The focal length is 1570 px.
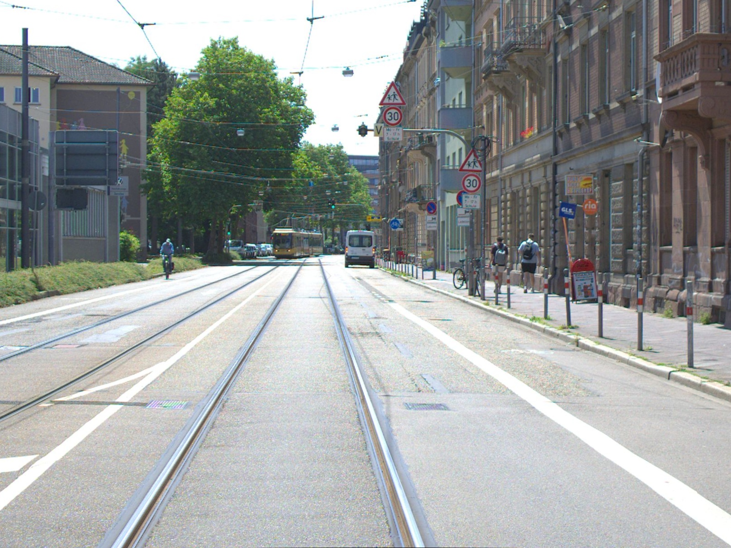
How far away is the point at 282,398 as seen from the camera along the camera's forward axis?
50.4 feet

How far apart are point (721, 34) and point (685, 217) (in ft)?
16.7

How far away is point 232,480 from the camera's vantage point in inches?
396

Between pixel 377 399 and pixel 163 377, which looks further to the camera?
pixel 163 377

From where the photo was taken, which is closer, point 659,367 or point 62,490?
point 62,490

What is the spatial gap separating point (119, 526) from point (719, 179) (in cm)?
2211

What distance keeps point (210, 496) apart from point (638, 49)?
28.5m

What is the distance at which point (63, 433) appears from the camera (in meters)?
12.4

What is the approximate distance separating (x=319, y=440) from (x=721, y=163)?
18.2 m

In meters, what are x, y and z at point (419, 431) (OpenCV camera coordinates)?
(0.44, 1.28, 12.87)

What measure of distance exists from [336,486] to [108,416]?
14.7 feet

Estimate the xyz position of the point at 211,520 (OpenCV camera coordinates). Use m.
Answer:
(-0.85, 1.35, 8.64)

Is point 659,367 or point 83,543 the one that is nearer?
point 83,543

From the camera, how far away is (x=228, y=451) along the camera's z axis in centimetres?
1157

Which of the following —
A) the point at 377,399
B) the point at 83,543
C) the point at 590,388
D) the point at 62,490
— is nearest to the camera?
the point at 83,543

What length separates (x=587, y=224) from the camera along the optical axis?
4348cm

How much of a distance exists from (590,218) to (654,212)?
936 cm

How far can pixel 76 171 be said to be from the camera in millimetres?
75012

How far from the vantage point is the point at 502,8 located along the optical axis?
6513cm

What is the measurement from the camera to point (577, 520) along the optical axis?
8.75 m

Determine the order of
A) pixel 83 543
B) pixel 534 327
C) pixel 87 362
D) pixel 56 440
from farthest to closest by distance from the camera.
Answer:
pixel 534 327, pixel 87 362, pixel 56 440, pixel 83 543

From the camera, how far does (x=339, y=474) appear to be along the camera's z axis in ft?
34.0

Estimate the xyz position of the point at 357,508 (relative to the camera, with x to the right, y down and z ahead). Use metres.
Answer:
(-0.05, 1.35, 9.11)
